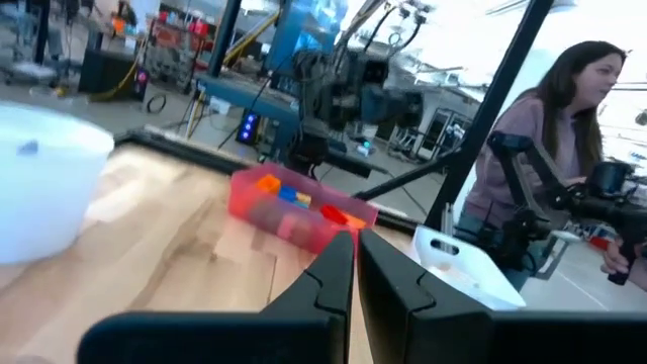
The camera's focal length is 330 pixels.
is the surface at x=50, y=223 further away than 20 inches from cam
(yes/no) No
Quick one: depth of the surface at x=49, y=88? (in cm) Roughly 358.5 centimeters
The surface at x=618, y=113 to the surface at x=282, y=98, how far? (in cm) Roughly 455.3 centimeters
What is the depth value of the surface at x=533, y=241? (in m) Roughly 0.852 meters
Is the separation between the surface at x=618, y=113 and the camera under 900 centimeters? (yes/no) Yes
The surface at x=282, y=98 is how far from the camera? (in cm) Roughly 131.9 centimeters
